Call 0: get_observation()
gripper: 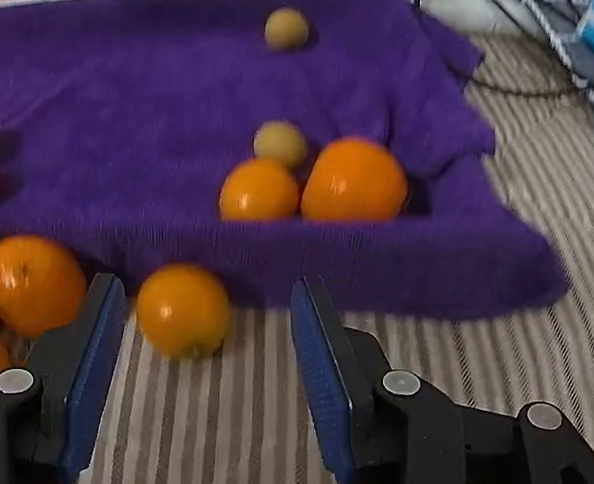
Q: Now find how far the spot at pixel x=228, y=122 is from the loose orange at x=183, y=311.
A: Roughly 12.7 centimeters.
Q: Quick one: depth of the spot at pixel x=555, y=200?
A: Close to 23.7 centimeters.
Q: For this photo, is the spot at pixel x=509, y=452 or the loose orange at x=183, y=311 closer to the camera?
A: It looks like the spot at pixel x=509, y=452 is nearer.
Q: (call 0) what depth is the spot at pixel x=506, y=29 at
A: 32.5 centimeters.
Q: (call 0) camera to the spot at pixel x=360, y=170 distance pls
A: 18.7 centimeters, roughly.
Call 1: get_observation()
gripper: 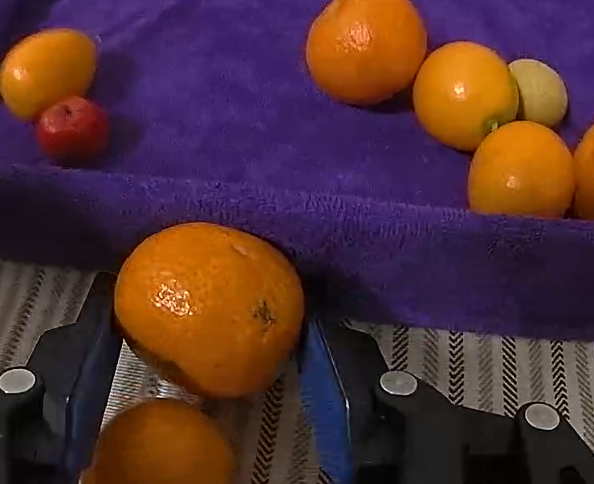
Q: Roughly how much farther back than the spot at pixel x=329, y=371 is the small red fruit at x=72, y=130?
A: It's 5.5 centimeters deeper.
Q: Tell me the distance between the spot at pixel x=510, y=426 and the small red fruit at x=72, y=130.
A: Close to 14.5 centimeters.
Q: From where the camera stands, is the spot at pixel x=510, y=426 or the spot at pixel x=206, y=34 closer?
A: The closer one is the spot at pixel x=510, y=426.
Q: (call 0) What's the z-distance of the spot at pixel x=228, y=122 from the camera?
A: 25.9 centimeters or so.
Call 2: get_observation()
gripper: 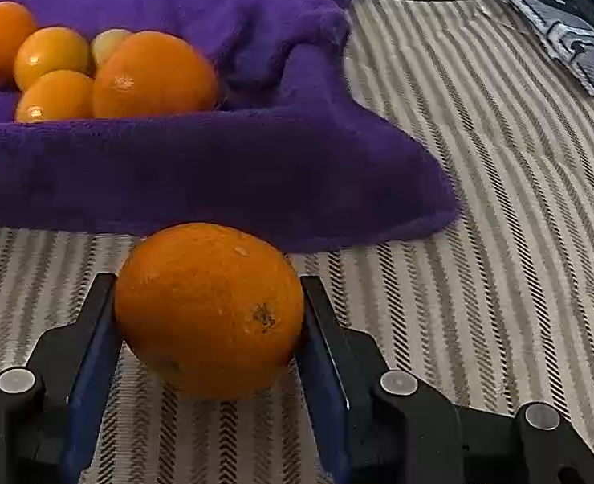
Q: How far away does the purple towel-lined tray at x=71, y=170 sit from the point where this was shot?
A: It's 13.9 centimeters away.
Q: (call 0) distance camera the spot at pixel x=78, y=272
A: Somewhere near 17.4 centimeters.
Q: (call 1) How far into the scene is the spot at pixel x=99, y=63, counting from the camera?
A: Its depth is about 18.3 centimeters.
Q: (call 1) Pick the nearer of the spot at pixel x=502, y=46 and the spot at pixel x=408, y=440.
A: The spot at pixel x=408, y=440.
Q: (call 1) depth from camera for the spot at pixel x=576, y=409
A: I'd say 11.7 centimeters.
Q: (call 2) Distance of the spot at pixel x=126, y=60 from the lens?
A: The depth is 14.3 centimeters.
